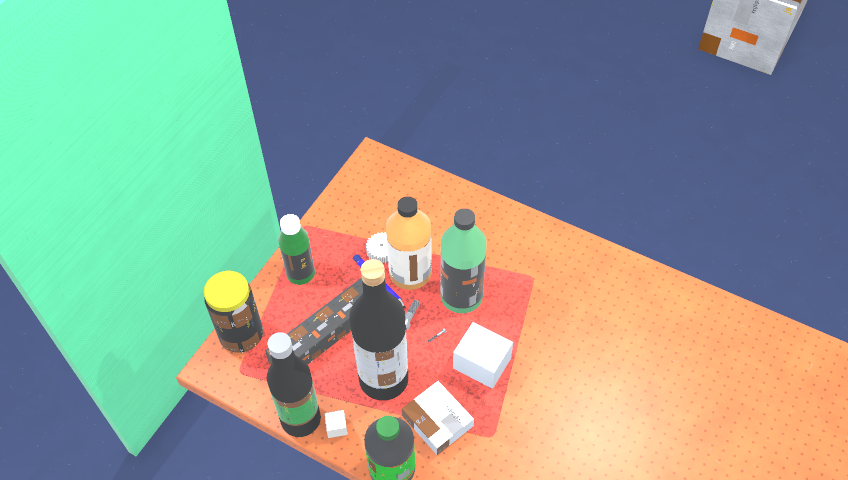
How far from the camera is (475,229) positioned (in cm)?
137.5

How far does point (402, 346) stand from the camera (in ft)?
4.342

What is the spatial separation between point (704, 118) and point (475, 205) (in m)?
1.187

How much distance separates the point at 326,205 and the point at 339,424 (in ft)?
1.387

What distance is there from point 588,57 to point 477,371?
5.032ft

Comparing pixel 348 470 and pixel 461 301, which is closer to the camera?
pixel 348 470

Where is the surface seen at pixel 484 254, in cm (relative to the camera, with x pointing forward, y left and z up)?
(140.5, -9.0, -2.1)

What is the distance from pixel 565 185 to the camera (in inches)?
96.25

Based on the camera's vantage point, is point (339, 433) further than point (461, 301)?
No

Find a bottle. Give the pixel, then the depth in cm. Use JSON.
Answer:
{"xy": [463, 263], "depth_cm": 139.0}

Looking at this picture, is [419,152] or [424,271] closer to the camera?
[424,271]

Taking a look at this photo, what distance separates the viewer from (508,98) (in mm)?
2623

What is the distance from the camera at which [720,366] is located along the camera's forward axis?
144.8 cm

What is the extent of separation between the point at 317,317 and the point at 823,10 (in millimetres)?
2071

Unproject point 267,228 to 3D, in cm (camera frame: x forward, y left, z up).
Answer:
(215.0, 35.5, 2.6)

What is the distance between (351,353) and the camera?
4.816 ft

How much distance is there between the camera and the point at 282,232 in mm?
1452

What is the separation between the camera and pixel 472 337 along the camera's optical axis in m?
1.421
